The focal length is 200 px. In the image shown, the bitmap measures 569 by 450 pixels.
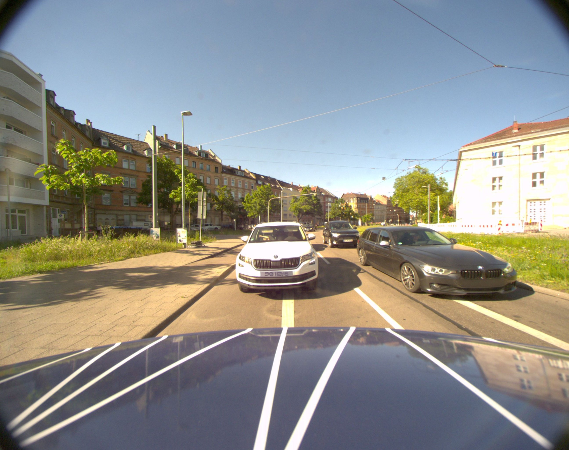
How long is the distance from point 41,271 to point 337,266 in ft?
31.9

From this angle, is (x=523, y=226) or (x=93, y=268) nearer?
(x=93, y=268)

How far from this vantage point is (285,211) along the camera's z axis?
3118 inches

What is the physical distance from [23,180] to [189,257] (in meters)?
28.2

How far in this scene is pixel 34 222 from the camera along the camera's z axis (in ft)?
76.3

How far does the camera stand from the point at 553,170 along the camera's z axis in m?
25.2

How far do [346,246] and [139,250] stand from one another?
1193cm

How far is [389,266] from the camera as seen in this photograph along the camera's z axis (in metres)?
4.98

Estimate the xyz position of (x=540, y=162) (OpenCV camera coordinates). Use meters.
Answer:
(32.95, -8.41, 25.85)

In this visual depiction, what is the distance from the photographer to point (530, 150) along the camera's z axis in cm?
2636

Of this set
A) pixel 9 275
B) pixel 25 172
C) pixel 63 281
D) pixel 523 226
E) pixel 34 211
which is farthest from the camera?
pixel 34 211

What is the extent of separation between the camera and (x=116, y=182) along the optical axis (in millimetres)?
10474

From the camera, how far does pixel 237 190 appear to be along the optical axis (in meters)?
60.5

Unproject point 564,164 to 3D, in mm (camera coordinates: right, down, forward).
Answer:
(34455, -7684, 24662)

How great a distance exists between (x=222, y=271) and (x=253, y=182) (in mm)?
61317

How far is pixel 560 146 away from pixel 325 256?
3727 centimetres

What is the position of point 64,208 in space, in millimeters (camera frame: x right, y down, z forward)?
(-29887, -2503, 27031)

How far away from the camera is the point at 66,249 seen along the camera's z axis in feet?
26.8

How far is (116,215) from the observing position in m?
38.2

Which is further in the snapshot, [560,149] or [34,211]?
[560,149]

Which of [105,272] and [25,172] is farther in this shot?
[25,172]

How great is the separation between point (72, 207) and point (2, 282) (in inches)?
1319

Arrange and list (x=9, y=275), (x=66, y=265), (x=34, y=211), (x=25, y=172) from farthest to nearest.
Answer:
(x=34, y=211)
(x=25, y=172)
(x=66, y=265)
(x=9, y=275)
